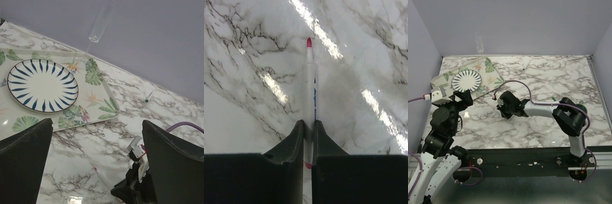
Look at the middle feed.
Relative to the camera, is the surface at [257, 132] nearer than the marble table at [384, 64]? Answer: no
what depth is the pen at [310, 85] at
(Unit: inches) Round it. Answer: 6 in
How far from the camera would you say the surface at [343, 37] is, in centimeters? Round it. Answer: 14 cm
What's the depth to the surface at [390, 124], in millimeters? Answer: 143 mm
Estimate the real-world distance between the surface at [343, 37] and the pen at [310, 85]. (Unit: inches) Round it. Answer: 2 in
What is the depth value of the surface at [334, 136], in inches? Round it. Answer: 6 in
